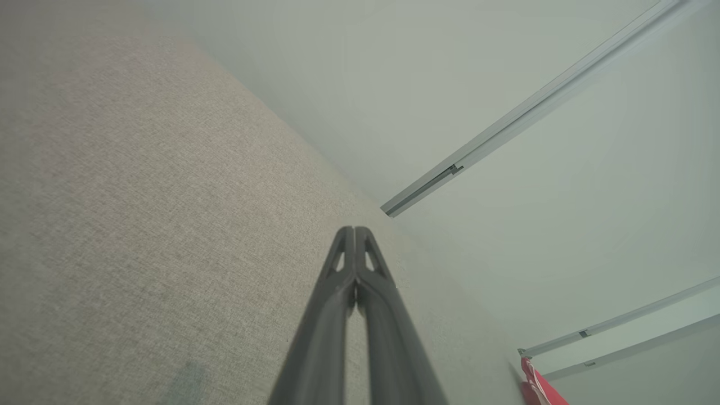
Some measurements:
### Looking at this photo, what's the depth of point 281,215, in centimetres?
28.4 centimetres.

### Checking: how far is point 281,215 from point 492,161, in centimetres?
68.8 centimetres.

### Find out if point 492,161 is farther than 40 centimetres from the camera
Yes.

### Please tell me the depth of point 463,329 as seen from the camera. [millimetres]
467 millimetres.

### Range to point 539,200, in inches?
33.2 inches.

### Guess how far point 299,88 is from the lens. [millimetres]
682 millimetres.

